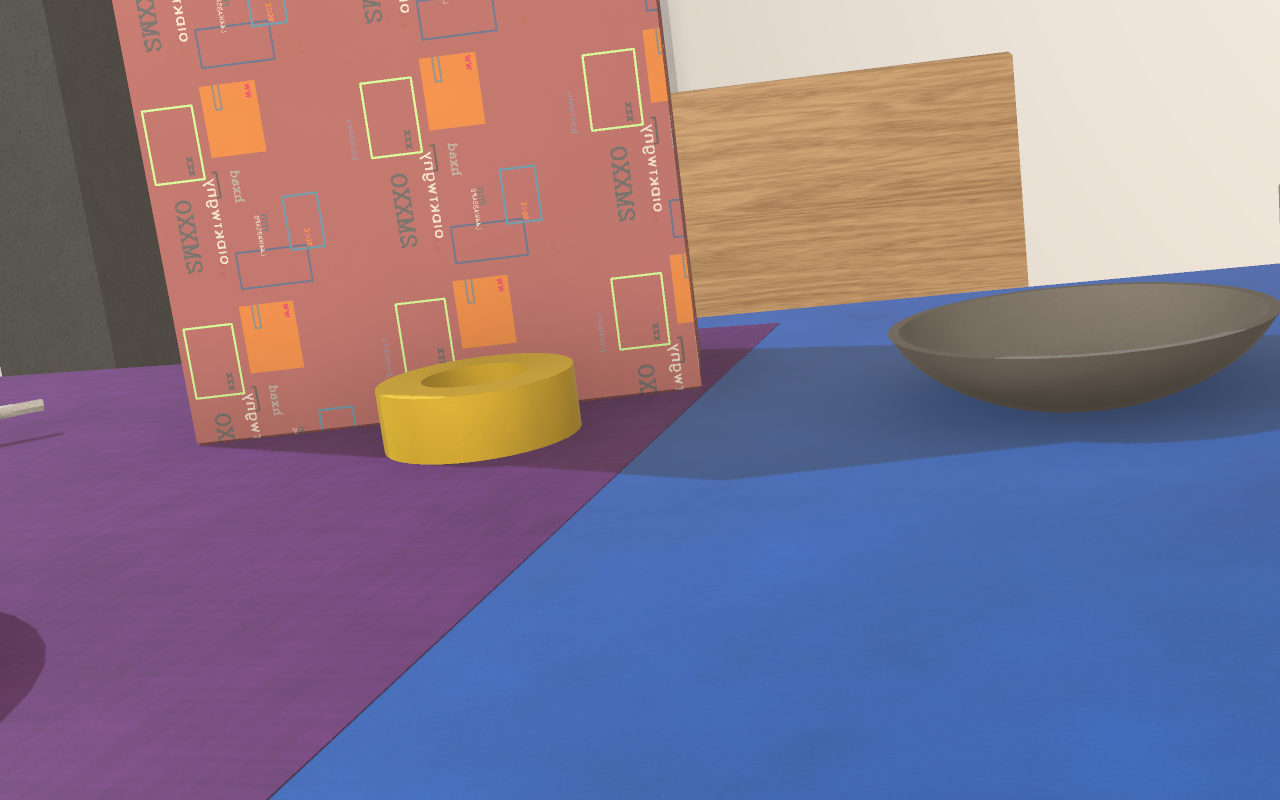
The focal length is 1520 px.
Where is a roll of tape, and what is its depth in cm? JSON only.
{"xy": [478, 410], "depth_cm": 42.3}
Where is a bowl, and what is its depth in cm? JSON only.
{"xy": [1085, 332], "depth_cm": 45.3}
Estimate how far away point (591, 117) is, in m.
0.466
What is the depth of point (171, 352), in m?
3.505
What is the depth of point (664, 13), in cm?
495.3
